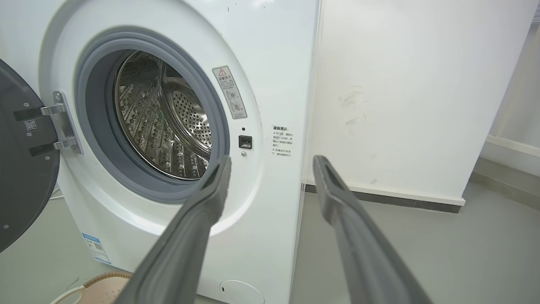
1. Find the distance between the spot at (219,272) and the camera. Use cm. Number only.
48.7
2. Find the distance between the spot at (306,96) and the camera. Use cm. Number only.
28.0
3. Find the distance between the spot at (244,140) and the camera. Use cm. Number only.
35.1
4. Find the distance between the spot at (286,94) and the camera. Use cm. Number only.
28.5
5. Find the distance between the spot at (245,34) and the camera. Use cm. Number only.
26.7
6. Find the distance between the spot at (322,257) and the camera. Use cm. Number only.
70.4
